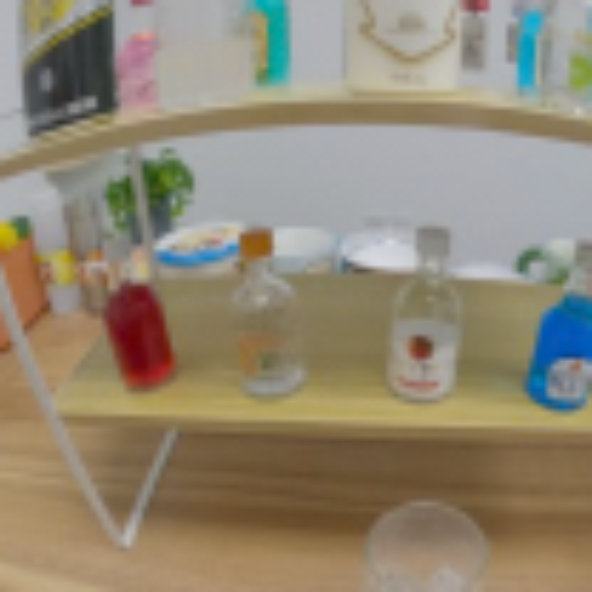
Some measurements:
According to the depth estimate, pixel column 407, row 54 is 7.5 in from the camera.
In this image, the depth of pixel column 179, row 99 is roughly 8.5 in.
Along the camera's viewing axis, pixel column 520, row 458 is 16.8 in out.
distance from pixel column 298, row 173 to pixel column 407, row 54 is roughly 75.7 in
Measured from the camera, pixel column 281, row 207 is 84.4 in away.
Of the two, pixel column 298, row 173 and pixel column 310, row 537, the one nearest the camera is pixel column 310, row 537.
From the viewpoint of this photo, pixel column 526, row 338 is 12.9 in away.
